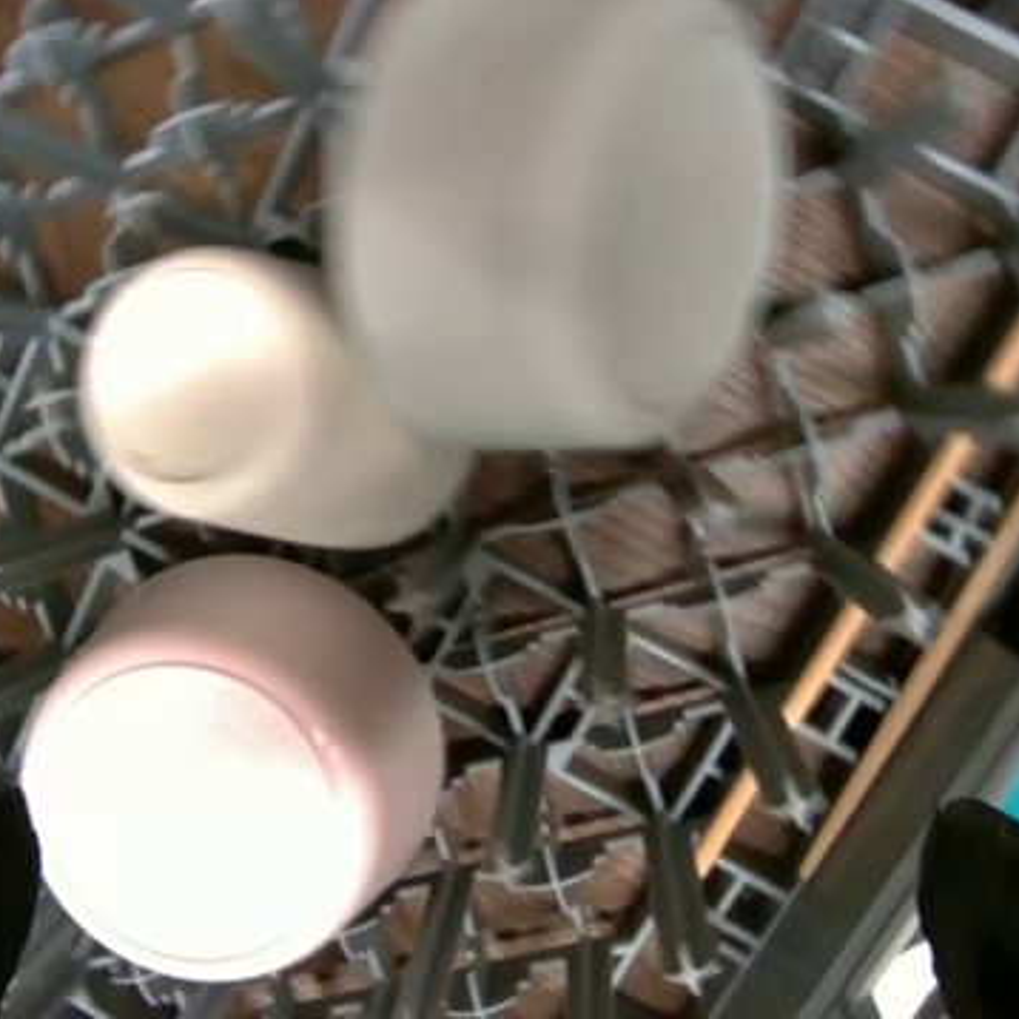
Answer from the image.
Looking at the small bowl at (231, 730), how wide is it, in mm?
113 millimetres
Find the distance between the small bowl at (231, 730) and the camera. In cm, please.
22.8 centimetres
